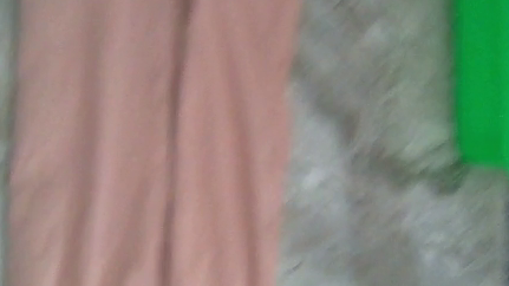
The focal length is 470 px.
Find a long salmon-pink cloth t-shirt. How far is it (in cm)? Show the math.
Position in the image: (149, 171)
Endpoints: (10, 172), (283, 187)
Size in pixels = √((283 - 10)² + (187 - 172)²) = 273 px
Actual size ≈ 22.1 cm
Depth = focal length · actual size / size in pixels = 470 · 22.1 / 273 = 38.0 cm
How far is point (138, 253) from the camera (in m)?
0.347
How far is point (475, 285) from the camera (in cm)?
71.2
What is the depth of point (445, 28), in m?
0.664
